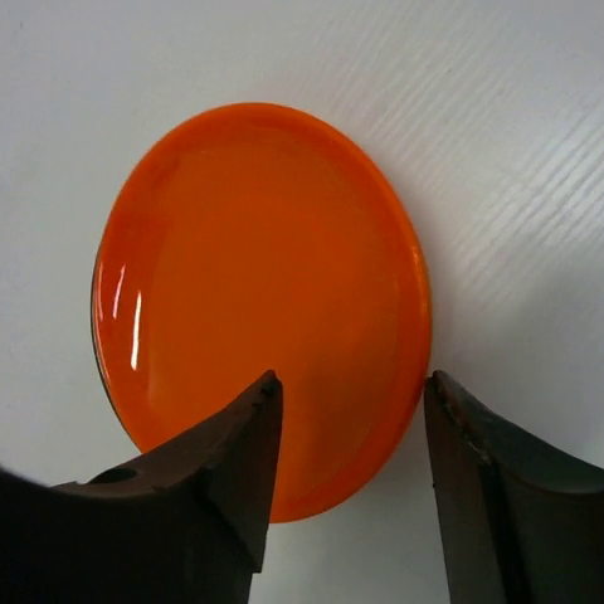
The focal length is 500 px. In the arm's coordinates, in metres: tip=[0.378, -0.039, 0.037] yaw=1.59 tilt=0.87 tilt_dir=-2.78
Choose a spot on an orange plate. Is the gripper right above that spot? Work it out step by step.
Orange plate: at (258, 252)
Going straight down, the gripper lands at: (374, 371)
Gap right in the picture ≈ -0.047 m
Gap up in the picture ≈ 0.042 m
Picture right, in the arm's axes = (cos(yaw), sin(yaw)) = (cos(1.59), sin(1.59)) = (-0.019, 1.000)
Picture up, in the arm's axes = (-sin(yaw), cos(yaw)) = (-1.000, -0.019)
Move = gap right × picture right + gap up × picture up = -0.047 × (-0.019, 1.000) + 0.042 × (-1.000, -0.019) = (-0.041, -0.048) m
New position = tip + move = (0.378, -0.039) + (-0.041, -0.048) = (0.337, -0.087) m
Distance to move = √((-0.041)² + (-0.048)²) = 0.063 m
Lined up (within 0.02 m)? 0.063 ≥ 0.02, so no
